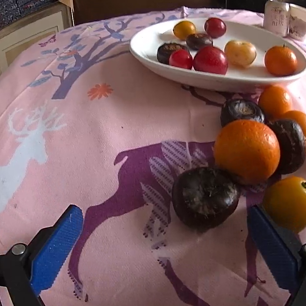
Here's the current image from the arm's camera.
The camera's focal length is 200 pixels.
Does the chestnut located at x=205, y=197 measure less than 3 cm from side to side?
No.
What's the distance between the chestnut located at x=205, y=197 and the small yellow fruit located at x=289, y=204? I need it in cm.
5.0 cm.
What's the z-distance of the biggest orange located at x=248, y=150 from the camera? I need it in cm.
11.5 cm.
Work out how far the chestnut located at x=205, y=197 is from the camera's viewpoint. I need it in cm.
11.4 cm.
